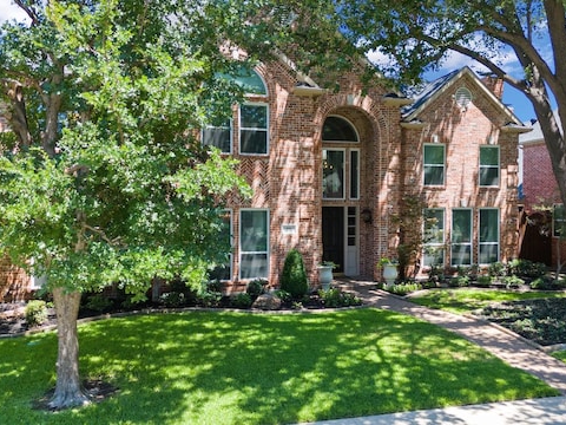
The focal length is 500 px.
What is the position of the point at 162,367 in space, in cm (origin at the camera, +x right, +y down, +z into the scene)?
(-200, 258, 842)

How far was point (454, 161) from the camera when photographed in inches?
719

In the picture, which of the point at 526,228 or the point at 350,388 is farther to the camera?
the point at 526,228

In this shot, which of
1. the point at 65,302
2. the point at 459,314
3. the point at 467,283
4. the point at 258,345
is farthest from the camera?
the point at 467,283

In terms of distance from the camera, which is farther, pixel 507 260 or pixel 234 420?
pixel 507 260

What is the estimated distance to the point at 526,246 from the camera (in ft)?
68.0

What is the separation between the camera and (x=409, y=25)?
10915mm

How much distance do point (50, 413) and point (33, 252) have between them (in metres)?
2.34

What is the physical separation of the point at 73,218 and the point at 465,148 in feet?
50.8

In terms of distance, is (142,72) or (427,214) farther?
(427,214)

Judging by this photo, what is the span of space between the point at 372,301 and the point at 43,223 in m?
9.80

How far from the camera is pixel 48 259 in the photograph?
247 inches

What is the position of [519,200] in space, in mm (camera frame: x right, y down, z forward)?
(11968, -628, 24350)

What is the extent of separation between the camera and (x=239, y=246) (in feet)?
48.5

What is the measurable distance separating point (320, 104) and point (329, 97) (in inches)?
16.3

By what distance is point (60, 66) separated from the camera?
291 inches

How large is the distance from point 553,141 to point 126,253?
33.5ft

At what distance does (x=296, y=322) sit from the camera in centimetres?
1139

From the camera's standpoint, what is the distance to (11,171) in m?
5.92

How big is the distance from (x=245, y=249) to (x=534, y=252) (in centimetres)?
1337

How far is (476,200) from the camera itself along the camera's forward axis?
18.4 metres

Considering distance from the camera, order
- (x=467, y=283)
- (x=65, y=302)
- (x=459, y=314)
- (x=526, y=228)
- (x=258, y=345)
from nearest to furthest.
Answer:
(x=65, y=302)
(x=258, y=345)
(x=459, y=314)
(x=467, y=283)
(x=526, y=228)

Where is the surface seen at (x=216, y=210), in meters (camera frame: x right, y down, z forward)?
(-0.98, -0.03, 7.43)
